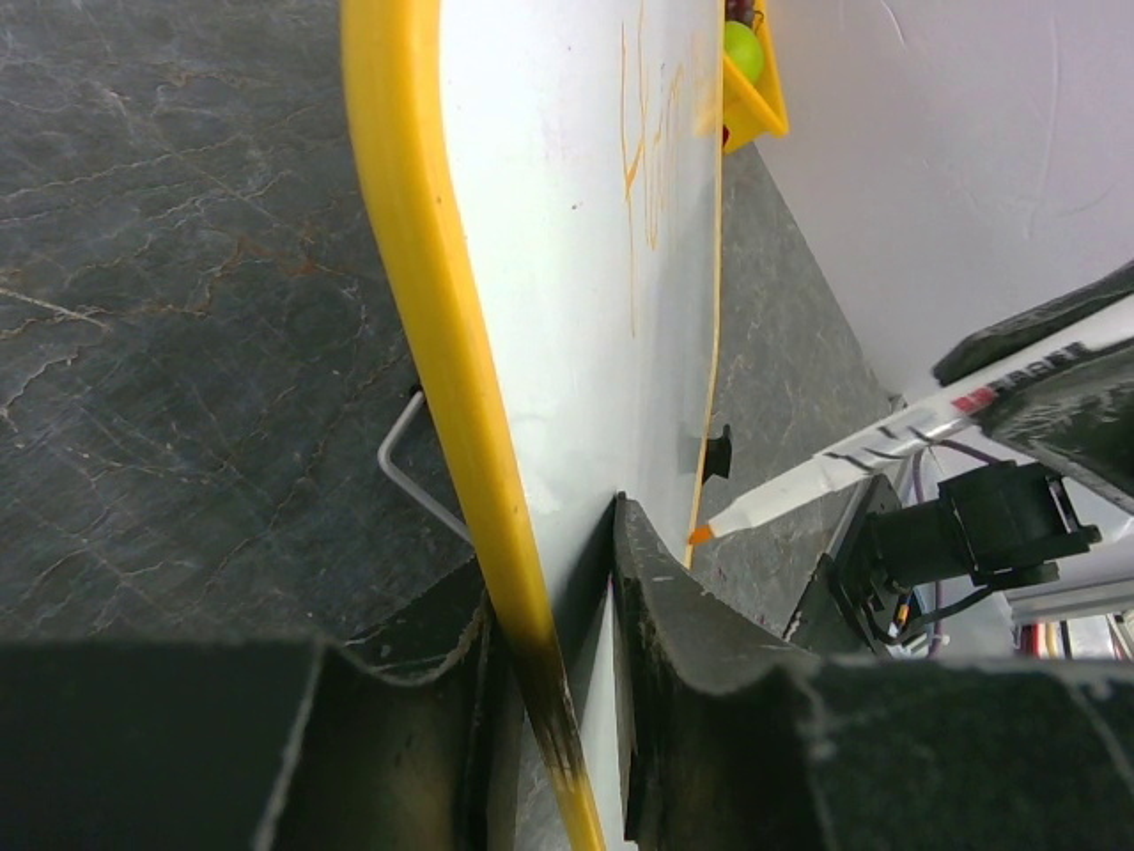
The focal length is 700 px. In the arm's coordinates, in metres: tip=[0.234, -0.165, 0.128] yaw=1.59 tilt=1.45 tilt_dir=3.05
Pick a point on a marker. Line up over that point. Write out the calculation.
Marker: at (934, 417)
Where the gripper would land: (567, 518)
Gap right in the picture ≈ 0.058 m
Gap up in the picture ≈ 0.023 m
Picture right, in the arm's axes = (cos(yaw), sin(yaw)) = (cos(1.59), sin(1.59)) = (-0.019, 1.000)
Picture up, in the arm's axes = (-sin(yaw), cos(yaw)) = (-1.000, -0.019)
Move = gap right * picture right + gap up * picture up = 0.058 * (-0.019, 1.000) + 0.023 * (-1.000, -0.019) = (-0.024, 0.058) m
Goal = tip + move = (0.234, -0.165) + (-0.024, 0.058) = (0.210, -0.107) m
Distance to move = sqrt((-0.024)^2 + 0.058^2) = 0.063 m
Lined up before the move (within 0.02 m)? 0.063 >= 0.02, so no
